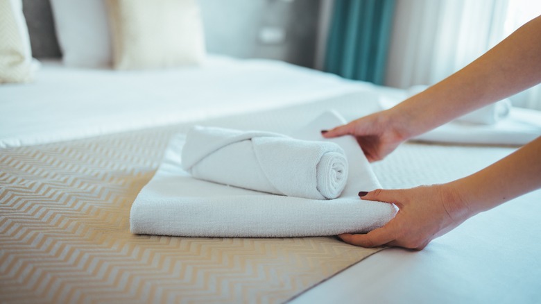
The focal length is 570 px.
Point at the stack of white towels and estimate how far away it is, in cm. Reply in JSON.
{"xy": [259, 185], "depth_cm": 75.2}
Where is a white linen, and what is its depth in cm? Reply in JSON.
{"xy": [256, 208], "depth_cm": 68.7}
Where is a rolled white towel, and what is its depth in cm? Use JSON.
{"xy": [266, 162], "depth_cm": 74.6}
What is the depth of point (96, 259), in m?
0.63
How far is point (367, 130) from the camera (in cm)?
92.5
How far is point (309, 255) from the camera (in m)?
0.66
